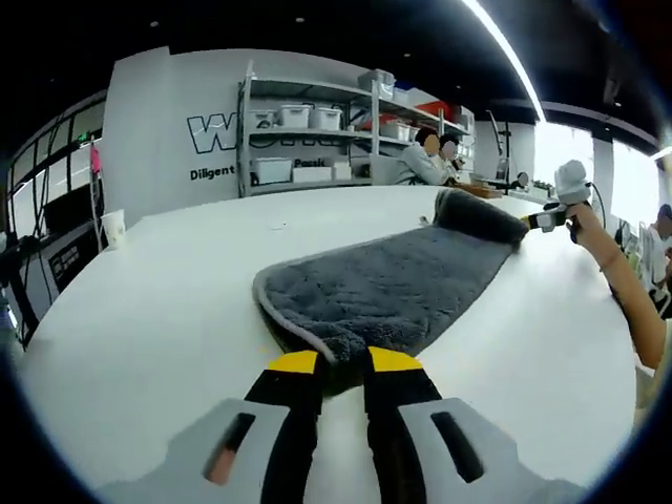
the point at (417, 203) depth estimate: 69.9cm
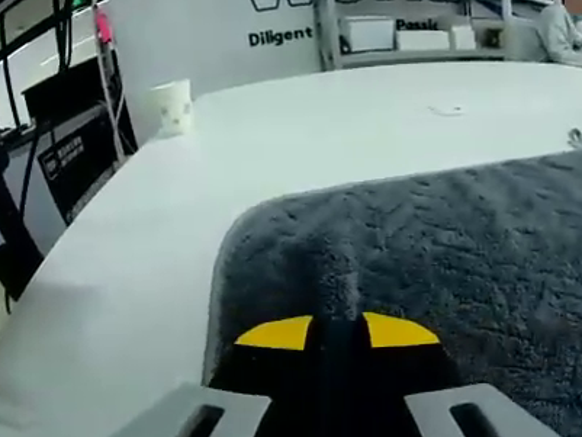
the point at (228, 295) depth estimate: 14.3cm
